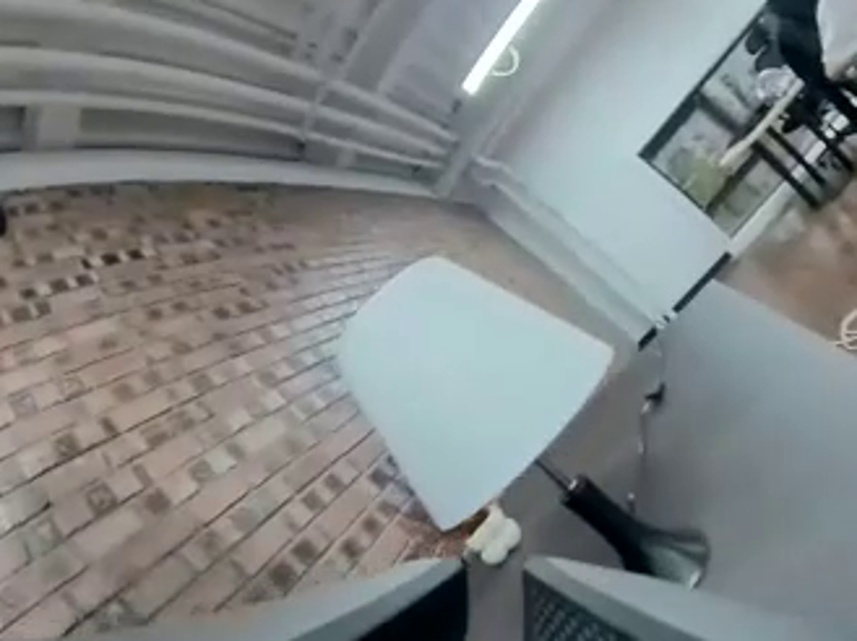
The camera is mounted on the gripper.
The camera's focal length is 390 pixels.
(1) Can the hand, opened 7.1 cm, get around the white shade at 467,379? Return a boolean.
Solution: false
